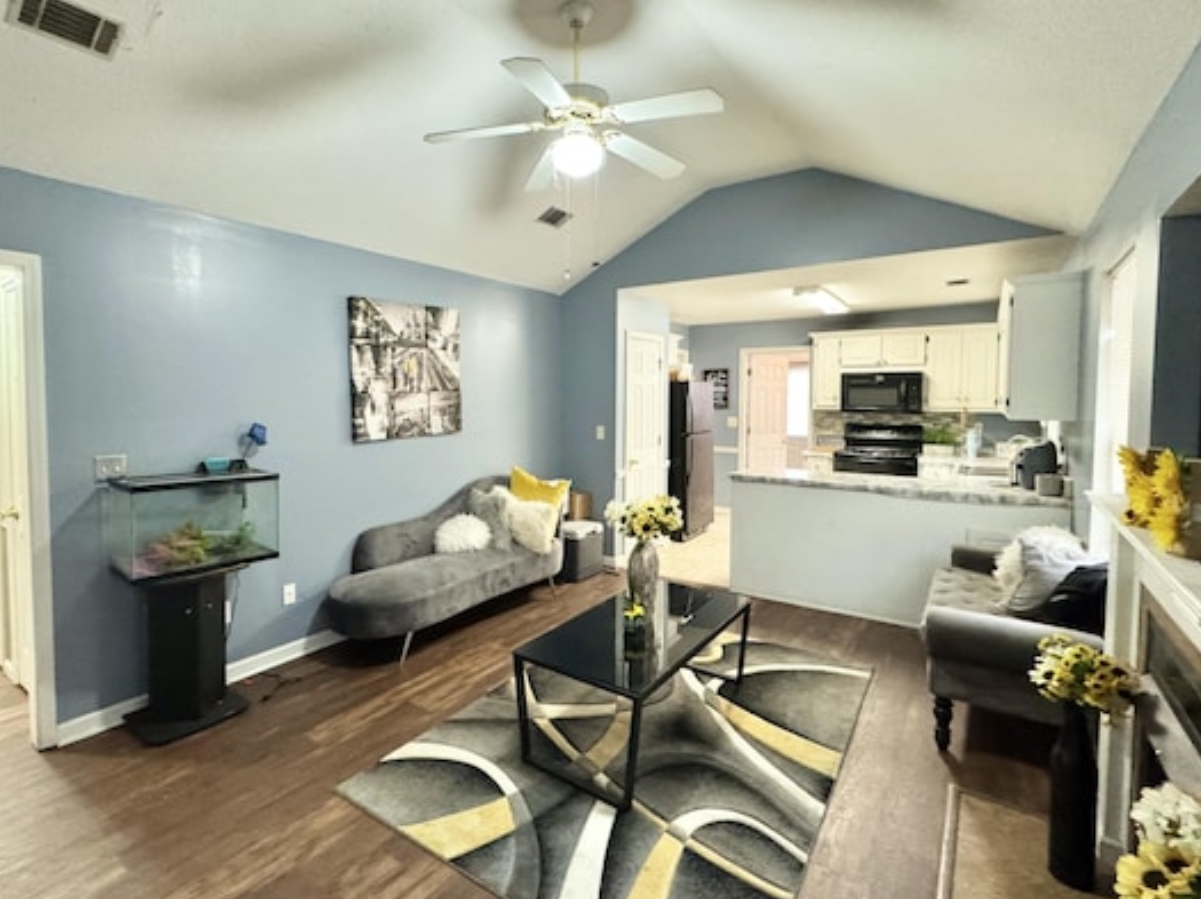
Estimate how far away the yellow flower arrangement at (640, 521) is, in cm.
301.2
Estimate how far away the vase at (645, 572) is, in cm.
292.2
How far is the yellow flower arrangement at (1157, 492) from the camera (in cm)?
134.6
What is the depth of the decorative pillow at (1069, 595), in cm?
229.7
